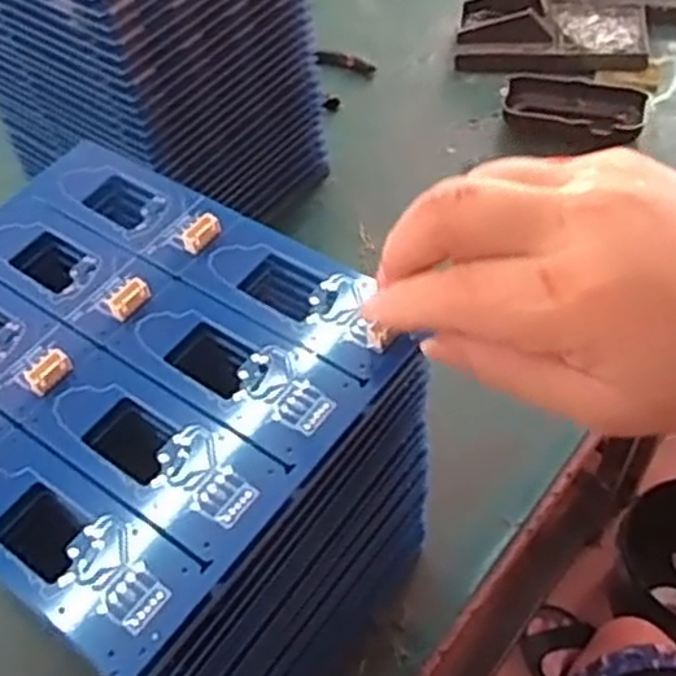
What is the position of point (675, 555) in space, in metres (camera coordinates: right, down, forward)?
(0.477, 0.309, 1.253)

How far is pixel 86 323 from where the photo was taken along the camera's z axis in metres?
0.329

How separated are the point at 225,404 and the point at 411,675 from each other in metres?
0.232

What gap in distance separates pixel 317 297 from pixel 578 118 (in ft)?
1.424

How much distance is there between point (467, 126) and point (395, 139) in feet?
0.195

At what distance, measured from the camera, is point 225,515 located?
0.895 ft

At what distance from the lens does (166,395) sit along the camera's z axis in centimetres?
30.5

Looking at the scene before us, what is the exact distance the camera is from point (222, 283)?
336mm

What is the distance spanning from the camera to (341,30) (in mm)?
813

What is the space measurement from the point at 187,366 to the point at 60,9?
27.1 centimetres

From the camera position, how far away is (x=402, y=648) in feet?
1.521

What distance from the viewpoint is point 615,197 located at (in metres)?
0.257

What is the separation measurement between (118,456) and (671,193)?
0.195 meters

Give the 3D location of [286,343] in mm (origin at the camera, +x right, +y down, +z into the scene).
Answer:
(-19, 2, 314)

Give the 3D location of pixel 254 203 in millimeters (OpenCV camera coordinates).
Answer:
(-60, -97, 623)

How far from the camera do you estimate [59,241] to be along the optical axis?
35.8cm

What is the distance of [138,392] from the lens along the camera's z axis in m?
0.307
